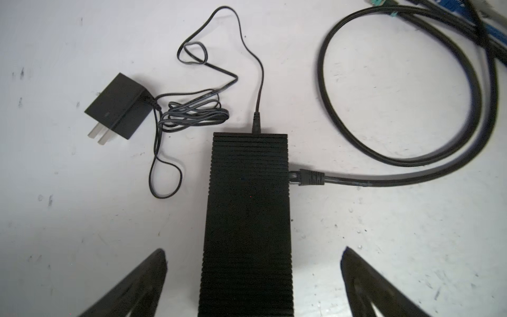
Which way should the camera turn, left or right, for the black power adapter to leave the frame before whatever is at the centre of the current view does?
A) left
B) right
B)
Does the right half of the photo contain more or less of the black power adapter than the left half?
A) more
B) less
B)
